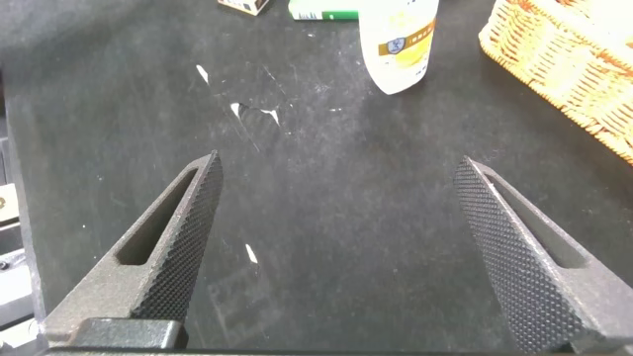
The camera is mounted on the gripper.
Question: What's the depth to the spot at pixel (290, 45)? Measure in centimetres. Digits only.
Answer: 34.1

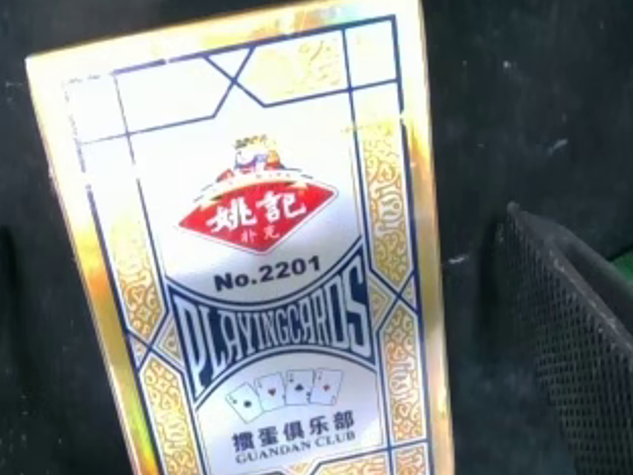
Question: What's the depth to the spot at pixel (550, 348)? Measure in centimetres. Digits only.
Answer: 10.5

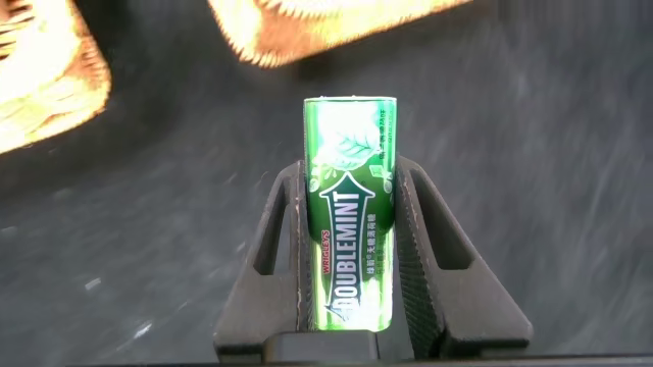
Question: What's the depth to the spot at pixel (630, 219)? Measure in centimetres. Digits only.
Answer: 35.4

